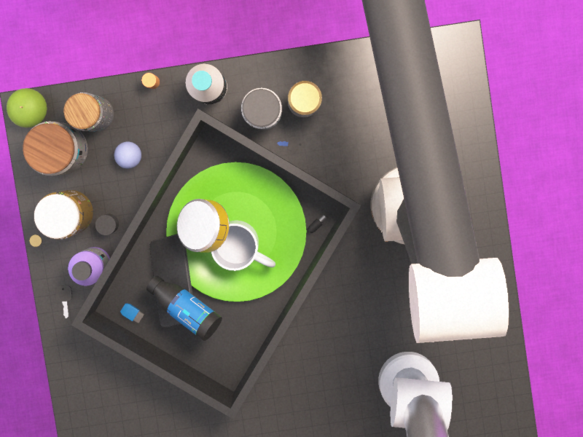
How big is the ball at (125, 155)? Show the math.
Physical size: about 4.3 cm
Edge pixels: (114, 155), (141, 155)
Size in pixels = 141 - 114 = 27 px
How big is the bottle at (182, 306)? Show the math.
Physical size: about 13.4 cm
Edge pixels: (150, 281), (215, 331)
Size in pixels = sqrt((215 - 150)^2 + (331 - 281)^2) = 82 px
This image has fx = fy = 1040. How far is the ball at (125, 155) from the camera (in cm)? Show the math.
Depth = focal length * physical size / size in pixels = 1040 * 4.3 / 27 = 165.6 cm
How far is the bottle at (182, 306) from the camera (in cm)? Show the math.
Depth = focal length * physical size / size in pixels = 1040 * 13.4 / 82 = 170.0 cm
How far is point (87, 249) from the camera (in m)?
1.734
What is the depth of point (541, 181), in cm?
269.5
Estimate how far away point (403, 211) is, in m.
1.597
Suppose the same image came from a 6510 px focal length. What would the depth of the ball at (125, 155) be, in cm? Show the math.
Depth = focal length * physical size / size in pixels = 6510 * 4.3 / 27 = 1036.8 cm
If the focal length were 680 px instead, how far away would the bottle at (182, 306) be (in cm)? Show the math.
Depth = focal length * physical size / size in pixels = 680 * 13.4 / 82 = 111.1 cm
